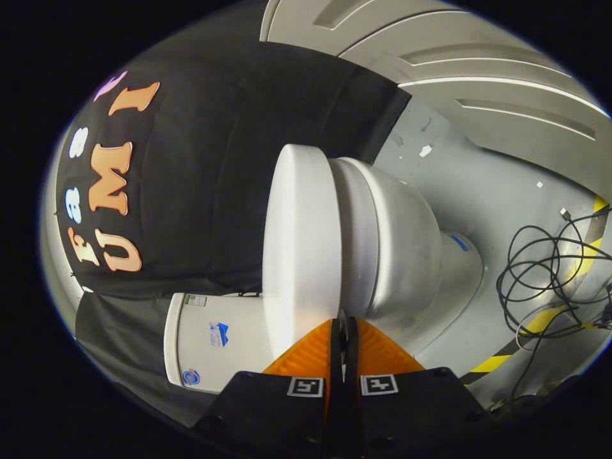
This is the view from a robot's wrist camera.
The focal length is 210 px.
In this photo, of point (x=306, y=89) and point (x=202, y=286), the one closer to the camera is point (x=306, y=89).
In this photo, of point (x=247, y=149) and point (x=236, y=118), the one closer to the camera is point (x=236, y=118).
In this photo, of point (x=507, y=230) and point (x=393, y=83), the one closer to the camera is point (x=507, y=230).
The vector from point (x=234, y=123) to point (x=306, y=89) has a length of 40 centimeters.
